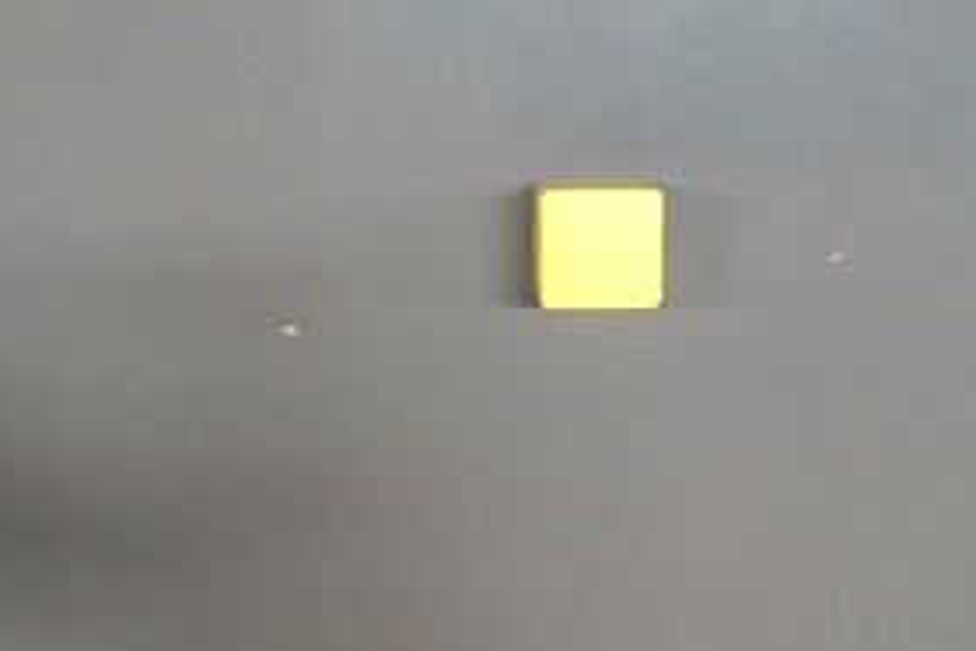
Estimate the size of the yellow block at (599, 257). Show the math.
Real size: about 5.2 cm
Edge pixels: (599, 183), (599, 309)
Size in the image = 309 - 183 = 126 px
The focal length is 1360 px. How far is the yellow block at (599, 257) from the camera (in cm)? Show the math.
Distance = focal length * real size / size in the image = 1360 * 5.2 / 126 = 56.1 cm
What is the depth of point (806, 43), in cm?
58.9
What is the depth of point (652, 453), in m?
0.631
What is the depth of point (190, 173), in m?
0.598
